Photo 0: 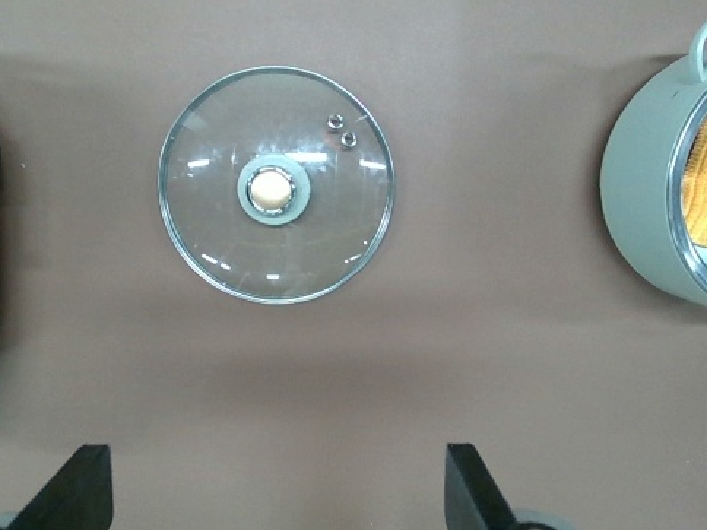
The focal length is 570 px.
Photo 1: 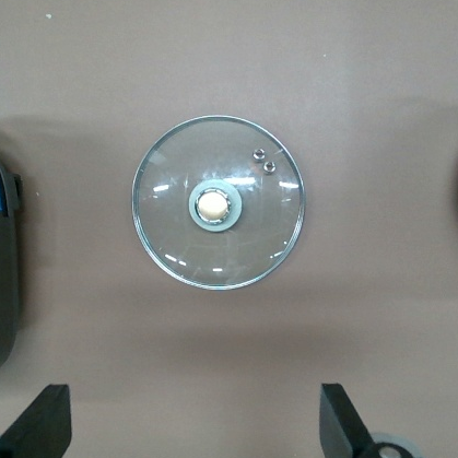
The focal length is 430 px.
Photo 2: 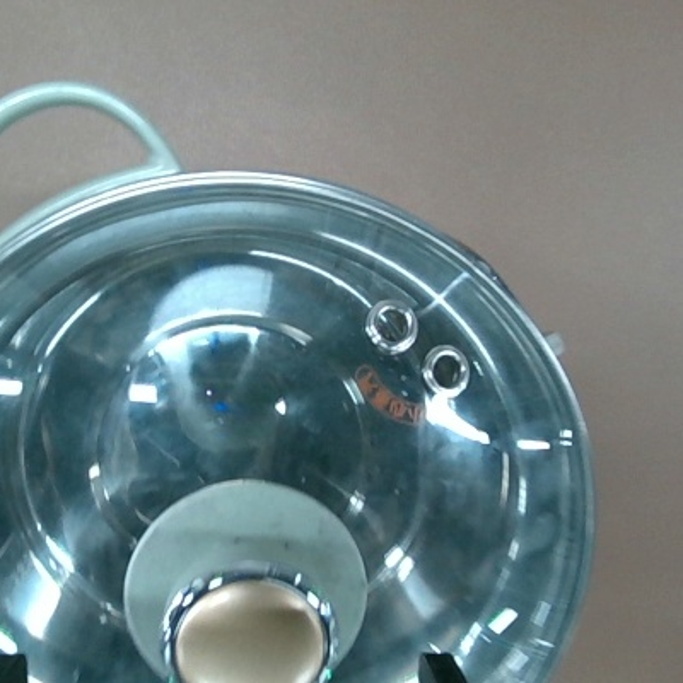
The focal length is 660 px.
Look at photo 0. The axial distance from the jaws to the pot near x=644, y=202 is 12.7 inches.
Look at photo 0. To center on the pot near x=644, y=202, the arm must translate right.
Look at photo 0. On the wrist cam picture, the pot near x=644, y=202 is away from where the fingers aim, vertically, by 2.7 inches up.
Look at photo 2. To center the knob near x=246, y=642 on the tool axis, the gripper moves 0.2 inches right and 0.2 inches up.
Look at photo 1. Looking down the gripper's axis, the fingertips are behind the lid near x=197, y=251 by 17.3 inches.
